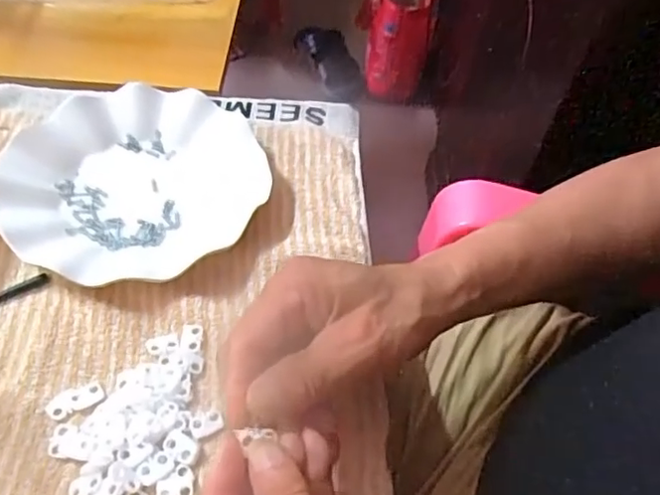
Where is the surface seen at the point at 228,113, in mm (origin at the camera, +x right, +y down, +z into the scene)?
(-79, -104, 458)

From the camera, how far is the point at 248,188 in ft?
1.347

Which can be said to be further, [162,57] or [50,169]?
[162,57]

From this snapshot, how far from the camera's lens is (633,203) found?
14.56 inches

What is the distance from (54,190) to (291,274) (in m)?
0.224

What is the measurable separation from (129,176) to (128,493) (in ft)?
0.755

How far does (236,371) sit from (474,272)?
0.127m

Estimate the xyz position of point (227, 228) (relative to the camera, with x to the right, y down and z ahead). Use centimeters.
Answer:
(-6.8, -1.3, 39.1)

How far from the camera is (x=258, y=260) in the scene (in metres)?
0.393

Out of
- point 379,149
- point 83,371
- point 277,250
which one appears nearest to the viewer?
point 83,371

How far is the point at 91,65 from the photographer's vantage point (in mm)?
522

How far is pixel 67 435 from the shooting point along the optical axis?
0.313 meters

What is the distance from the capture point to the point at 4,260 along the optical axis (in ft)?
1.245

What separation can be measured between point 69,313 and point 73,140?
14.6 cm

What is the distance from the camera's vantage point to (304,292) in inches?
11.23

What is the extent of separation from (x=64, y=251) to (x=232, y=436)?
0.608ft

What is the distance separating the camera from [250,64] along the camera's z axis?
127.7 cm

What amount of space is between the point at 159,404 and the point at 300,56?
111.9 cm

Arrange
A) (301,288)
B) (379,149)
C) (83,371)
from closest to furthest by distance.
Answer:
(301,288) → (83,371) → (379,149)

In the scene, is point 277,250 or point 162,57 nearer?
point 277,250

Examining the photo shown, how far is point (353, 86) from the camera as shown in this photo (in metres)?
1.351

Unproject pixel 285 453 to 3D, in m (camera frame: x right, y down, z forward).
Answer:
(-0.020, 0.091, 0.262)

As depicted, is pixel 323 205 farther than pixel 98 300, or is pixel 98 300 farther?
pixel 323 205
